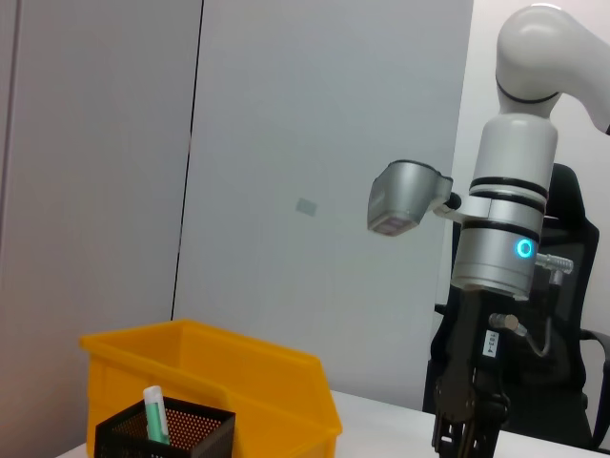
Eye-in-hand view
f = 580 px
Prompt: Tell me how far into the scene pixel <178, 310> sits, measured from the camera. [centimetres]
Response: 91 cm

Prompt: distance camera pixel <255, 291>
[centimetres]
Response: 88 cm

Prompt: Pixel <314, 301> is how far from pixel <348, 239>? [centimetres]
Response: 11 cm

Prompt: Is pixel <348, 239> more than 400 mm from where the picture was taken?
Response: Yep

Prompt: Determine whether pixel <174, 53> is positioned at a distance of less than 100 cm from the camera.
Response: Yep

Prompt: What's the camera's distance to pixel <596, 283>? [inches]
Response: 91 in

